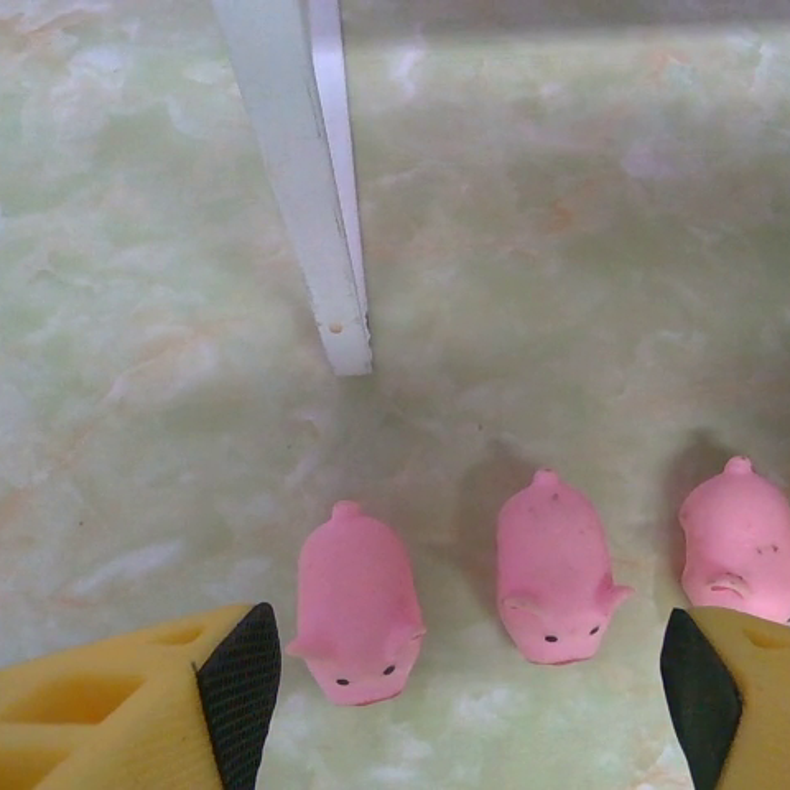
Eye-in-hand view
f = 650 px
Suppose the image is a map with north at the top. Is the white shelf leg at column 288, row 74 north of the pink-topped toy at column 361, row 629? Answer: yes
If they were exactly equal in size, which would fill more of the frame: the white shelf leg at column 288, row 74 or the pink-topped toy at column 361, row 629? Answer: the white shelf leg
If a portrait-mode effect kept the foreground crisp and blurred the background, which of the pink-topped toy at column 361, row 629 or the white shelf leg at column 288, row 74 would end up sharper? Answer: the white shelf leg
